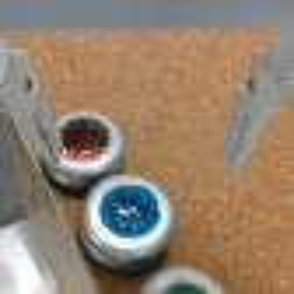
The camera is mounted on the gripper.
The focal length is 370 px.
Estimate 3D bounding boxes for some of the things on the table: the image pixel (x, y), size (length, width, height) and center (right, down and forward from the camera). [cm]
- silver jar with blue top: [127, 222]; [6.4, 6.1, 4.3]; [-1.4, 5.9, 27.7] cm
- silver jar with red top: [92, 145]; [6.3, 6.1, 3.9]; [-5.0, 0.7, 31.6] cm

